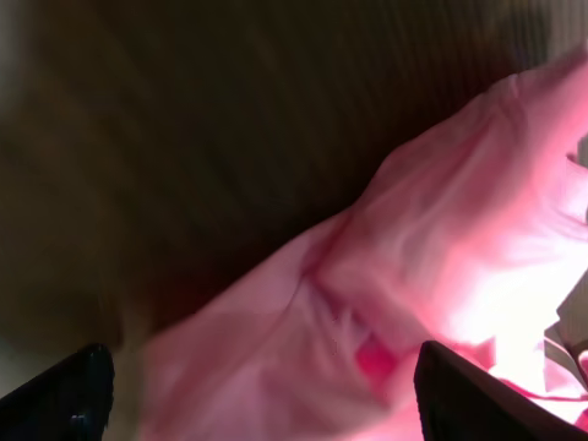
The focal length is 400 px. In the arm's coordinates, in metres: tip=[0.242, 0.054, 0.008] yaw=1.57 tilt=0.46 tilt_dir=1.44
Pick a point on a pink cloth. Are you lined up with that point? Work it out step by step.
Pink cloth: pixel (447, 262)
Where the gripper would land: (230, 323)
Gap right in the picture ≈ 0.061 m
Gap up in the picture ≈ 0.010 m
Picture right, in the arm's axes = (cos(yaw), sin(yaw)) = (cos(1.57), sin(1.57)) = (0.001, 1.000)
Picture up, in the arm's axes = (-sin(yaw), cos(yaw)) = (-1.000, 0.001)
Move = gap right · picture right + gap up · picture up = 0.061 · (0.001, 1.000) + 0.010 · (-1.000, 0.001) = (-0.010, 0.061) m
Goal = tip + move = (0.242, 0.054) + (-0.010, 0.061) = (0.232, 0.115) m
Distance to move = √((-0.010)² + 0.061²) = 0.062 m
Lined up (within 0.02 m)? 0.062 ≥ 0.02, so no
